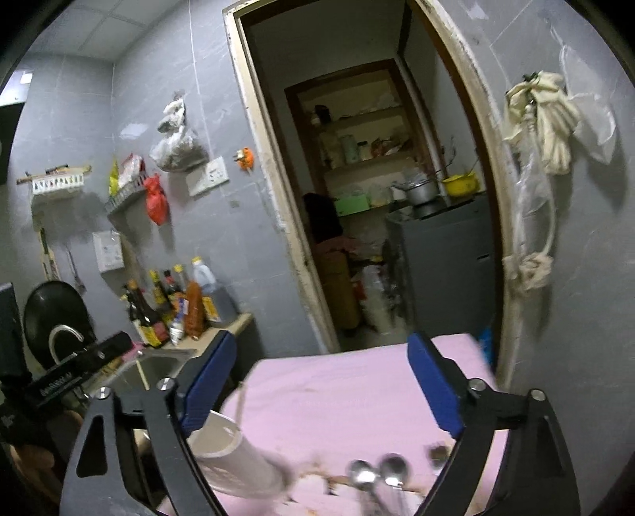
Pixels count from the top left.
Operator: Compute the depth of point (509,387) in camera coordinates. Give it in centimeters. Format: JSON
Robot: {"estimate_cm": 74}
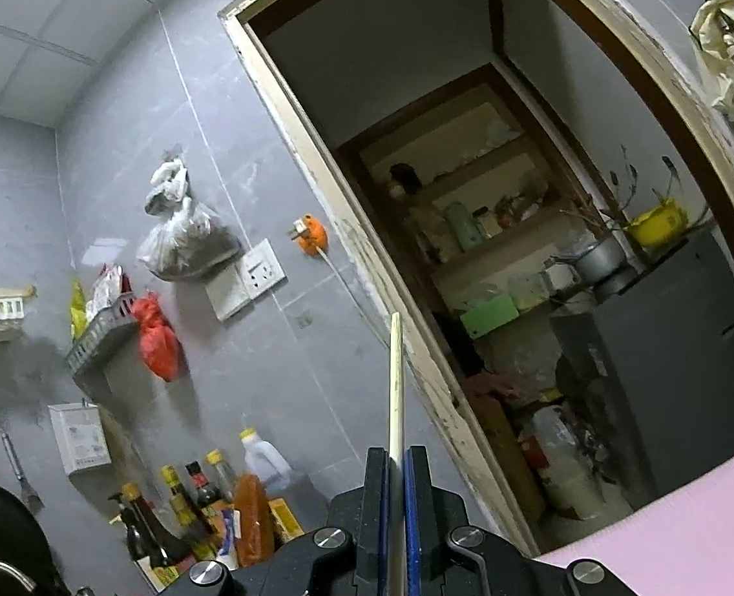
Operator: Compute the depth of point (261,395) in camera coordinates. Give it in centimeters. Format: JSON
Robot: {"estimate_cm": 72}
